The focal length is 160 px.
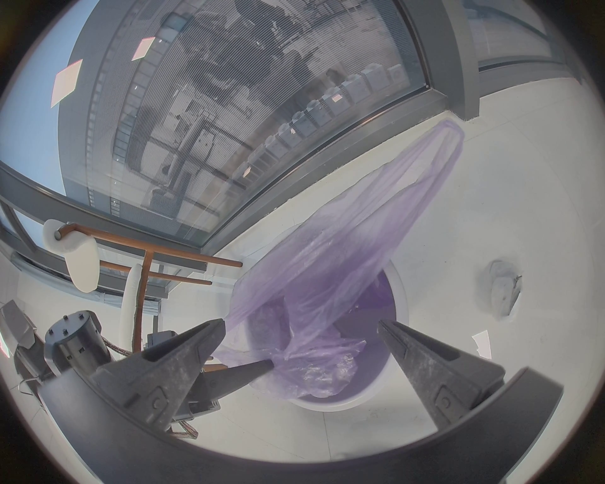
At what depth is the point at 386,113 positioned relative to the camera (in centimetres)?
35.3

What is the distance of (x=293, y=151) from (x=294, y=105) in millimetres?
167

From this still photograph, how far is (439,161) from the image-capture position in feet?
0.99

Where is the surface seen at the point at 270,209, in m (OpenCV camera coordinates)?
(-0.130, -0.142, 0.660)

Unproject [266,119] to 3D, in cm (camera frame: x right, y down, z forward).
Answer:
(-10.9, -38.3, 42.4)

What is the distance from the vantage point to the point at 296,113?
418mm

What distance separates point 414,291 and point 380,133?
0.44 metres

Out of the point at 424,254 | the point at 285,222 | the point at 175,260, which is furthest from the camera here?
the point at 175,260

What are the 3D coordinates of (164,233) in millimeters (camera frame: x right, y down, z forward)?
(-824, -59, 800)

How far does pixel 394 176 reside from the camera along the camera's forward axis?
370 millimetres

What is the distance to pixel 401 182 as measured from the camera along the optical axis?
358 millimetres

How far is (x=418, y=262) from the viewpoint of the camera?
310 mm

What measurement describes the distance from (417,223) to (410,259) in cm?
8.6

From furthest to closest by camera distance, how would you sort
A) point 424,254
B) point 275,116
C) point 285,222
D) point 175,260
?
1. point 175,260
2. point 285,222
3. point 275,116
4. point 424,254

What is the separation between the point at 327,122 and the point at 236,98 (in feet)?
0.94

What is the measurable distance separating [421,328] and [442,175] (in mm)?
352

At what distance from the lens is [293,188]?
1.885ft

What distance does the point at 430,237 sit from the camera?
30.3 centimetres

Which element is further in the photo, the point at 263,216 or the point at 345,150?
the point at 263,216

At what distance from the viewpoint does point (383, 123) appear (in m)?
0.38

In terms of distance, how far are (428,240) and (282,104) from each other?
52.9 cm

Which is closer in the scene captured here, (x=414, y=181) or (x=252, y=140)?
(x=414, y=181)

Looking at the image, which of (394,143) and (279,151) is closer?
(394,143)
